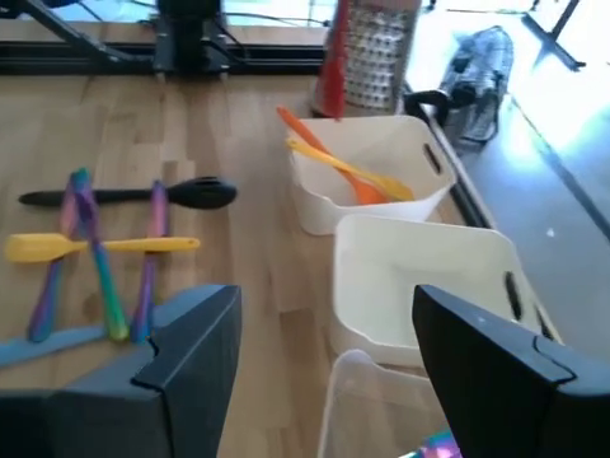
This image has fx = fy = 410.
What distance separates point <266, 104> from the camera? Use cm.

69.2

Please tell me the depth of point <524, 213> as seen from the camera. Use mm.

1900

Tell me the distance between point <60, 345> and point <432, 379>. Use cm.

40.7

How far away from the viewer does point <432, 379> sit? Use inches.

3.8

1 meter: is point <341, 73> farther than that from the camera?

no

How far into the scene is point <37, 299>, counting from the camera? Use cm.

42.7

